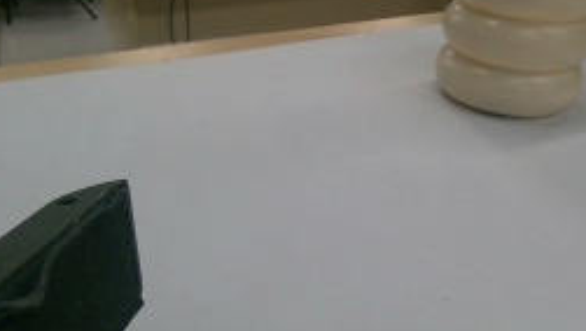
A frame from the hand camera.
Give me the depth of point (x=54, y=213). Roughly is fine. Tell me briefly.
81 millimetres from the camera.

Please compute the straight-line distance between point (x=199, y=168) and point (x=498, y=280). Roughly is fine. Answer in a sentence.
They're about 163 millimetres apart.

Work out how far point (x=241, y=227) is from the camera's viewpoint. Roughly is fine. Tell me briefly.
Close to 236 millimetres.

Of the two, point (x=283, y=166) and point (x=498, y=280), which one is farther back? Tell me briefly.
point (x=283, y=166)

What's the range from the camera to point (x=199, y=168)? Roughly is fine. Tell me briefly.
About 281 millimetres.

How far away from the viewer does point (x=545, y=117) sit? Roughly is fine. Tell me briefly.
About 341 millimetres from the camera.

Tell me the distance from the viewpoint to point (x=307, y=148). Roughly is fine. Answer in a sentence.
It's about 302 millimetres away.

